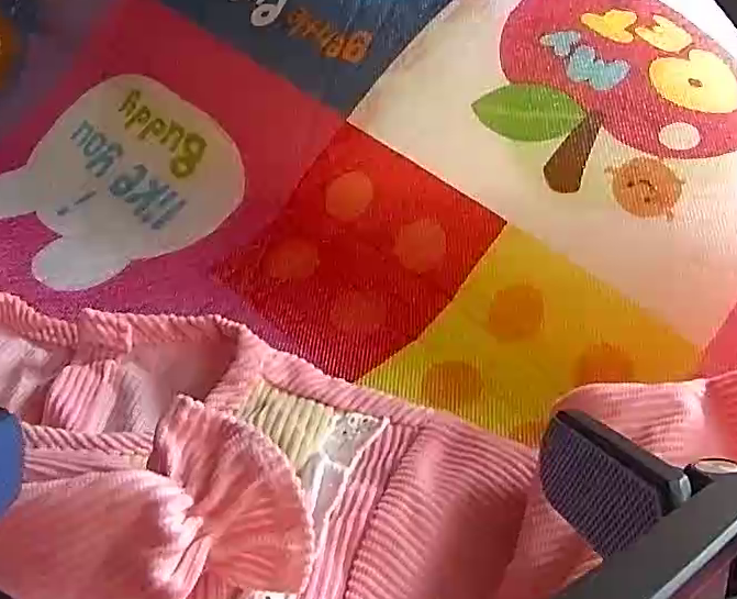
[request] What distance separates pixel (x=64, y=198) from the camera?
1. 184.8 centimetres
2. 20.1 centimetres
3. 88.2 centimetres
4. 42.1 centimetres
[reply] 4
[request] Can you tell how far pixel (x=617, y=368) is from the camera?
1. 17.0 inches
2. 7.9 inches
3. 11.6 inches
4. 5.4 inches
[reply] 3
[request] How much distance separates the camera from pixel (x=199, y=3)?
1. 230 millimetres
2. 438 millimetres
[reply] 2
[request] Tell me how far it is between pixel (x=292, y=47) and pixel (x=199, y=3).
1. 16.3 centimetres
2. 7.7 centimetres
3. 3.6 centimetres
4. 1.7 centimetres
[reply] 2
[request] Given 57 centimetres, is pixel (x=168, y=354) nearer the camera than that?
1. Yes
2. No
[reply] 1
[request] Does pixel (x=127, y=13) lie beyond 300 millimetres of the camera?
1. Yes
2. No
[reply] 1
